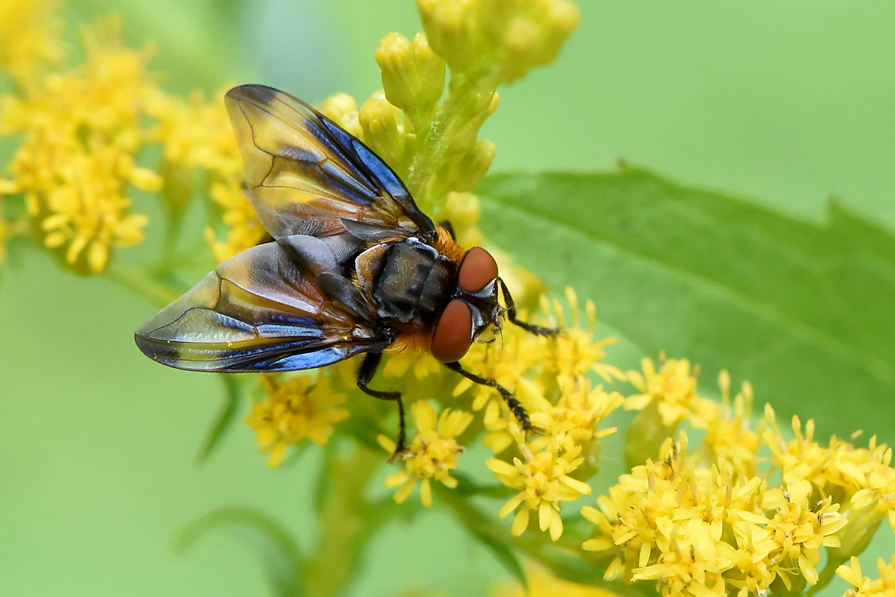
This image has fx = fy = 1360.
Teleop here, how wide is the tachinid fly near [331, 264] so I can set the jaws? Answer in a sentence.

To fit around the tachinid fly near [331, 264], the fingers should spread 10 millimeters.

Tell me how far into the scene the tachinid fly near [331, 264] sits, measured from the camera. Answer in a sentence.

The estimated depth of the tachinid fly near [331, 264] from the camera is 45 millimeters.

